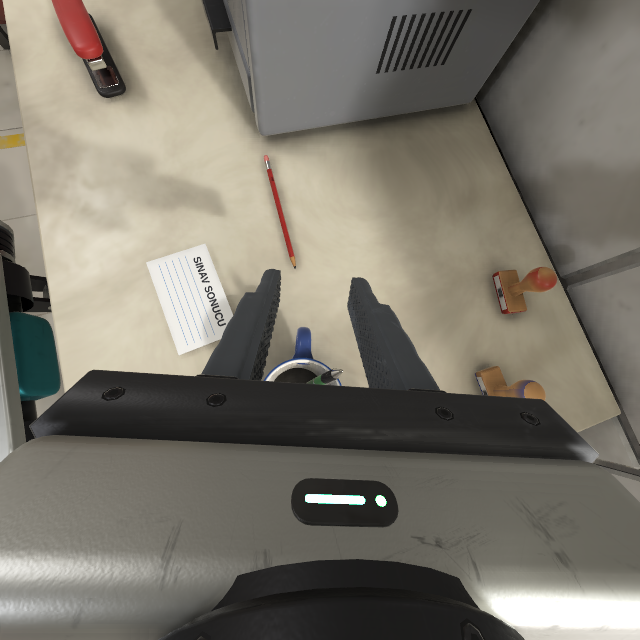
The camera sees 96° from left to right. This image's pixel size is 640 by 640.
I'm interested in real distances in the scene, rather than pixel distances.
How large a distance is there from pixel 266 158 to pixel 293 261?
15.9 cm

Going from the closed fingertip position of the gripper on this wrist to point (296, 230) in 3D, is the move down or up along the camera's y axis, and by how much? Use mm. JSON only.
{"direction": "up", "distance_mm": 102}

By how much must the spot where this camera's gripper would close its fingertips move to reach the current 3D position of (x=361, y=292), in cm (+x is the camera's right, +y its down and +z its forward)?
(2.9, 0.5, -2.9)

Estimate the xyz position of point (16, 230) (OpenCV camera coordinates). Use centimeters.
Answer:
(-117.1, -34.5, 110.7)

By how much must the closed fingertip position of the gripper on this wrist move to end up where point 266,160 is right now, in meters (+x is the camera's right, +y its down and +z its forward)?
(-0.073, -0.205, 0.201)

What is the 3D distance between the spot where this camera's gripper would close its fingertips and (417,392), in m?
0.14

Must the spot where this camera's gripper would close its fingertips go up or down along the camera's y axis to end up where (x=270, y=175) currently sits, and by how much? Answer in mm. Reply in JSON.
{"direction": "up", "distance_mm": 181}

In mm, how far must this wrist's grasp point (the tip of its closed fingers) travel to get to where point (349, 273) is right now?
199

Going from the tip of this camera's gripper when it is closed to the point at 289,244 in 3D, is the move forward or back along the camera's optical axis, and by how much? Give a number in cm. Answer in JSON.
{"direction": "forward", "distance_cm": 18.0}

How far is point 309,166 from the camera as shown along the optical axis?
1.388ft

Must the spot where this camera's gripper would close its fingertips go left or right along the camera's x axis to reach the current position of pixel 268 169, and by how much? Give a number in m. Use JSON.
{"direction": "left", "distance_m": 0.069}

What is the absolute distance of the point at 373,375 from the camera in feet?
0.42

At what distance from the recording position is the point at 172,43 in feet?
1.44

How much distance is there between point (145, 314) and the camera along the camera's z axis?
1.157ft

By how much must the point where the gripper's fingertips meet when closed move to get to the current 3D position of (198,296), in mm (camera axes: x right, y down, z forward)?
(-150, -7, 155)

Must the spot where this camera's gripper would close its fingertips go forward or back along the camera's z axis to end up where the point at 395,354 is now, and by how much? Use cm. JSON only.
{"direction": "back", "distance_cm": 8.9}

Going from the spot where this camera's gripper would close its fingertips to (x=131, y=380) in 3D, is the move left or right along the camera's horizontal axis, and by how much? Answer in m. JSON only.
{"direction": "left", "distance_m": 0.045}

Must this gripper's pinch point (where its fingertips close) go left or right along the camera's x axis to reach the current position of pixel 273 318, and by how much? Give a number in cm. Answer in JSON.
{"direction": "left", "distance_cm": 2.3}
